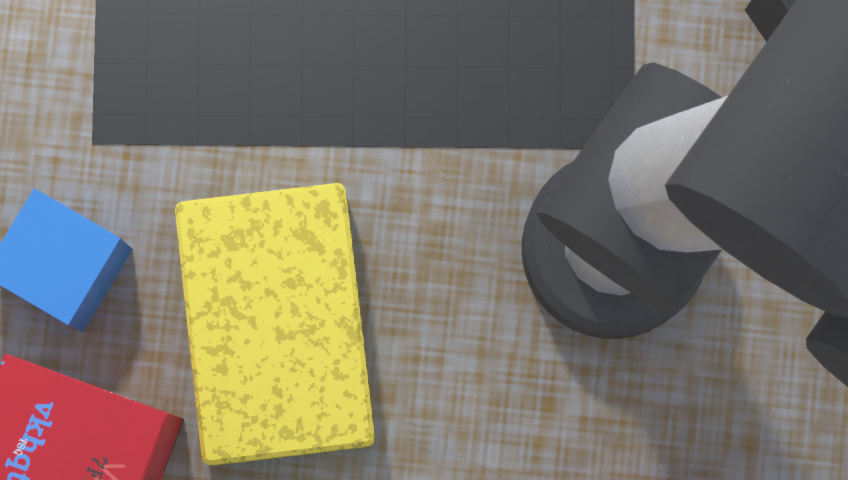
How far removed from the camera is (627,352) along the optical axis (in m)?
0.97

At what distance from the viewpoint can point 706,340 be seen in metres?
0.97

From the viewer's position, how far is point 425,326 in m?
0.97

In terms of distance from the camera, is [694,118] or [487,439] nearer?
[694,118]

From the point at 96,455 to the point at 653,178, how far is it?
314 mm

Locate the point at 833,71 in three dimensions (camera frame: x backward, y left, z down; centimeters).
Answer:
(-56.2, -10.5, -4.3)

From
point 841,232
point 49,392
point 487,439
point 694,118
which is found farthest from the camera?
point 487,439

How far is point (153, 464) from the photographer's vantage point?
3.003 ft

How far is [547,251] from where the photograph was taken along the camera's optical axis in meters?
0.94

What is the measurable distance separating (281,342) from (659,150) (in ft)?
0.98

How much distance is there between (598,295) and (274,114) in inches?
6.63

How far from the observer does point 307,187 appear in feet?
3.12

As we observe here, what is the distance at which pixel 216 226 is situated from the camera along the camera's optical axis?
3.111ft

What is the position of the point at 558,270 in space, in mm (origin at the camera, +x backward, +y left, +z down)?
(-940, -58, 13)

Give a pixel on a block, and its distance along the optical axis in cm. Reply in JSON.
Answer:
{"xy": [60, 260], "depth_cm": 93.2}

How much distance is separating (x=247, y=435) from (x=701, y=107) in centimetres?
33.8

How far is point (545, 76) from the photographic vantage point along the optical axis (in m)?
0.98

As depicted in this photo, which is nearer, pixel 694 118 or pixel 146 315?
pixel 694 118
